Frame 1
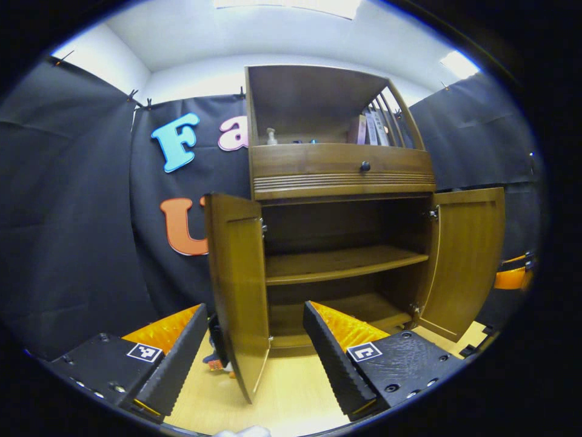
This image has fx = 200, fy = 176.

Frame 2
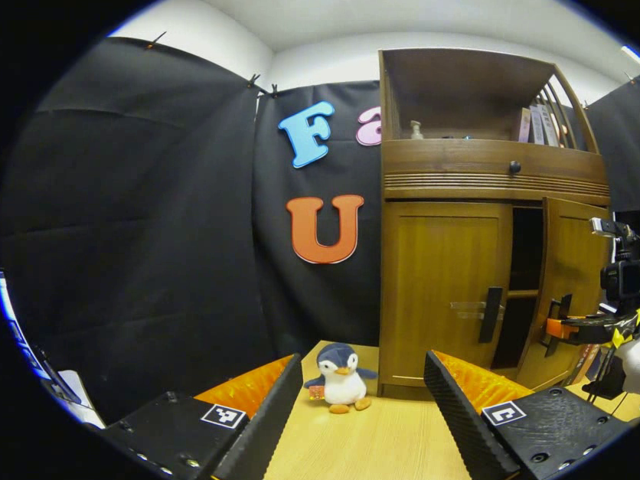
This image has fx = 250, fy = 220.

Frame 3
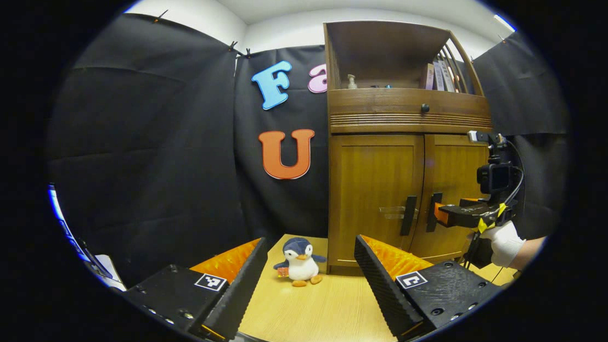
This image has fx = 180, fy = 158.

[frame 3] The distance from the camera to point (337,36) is 0.520 m.
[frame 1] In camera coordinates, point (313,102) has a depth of 0.695 m.
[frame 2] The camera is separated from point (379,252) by 0.884 m.
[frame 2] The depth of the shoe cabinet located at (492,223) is 0.377 m.
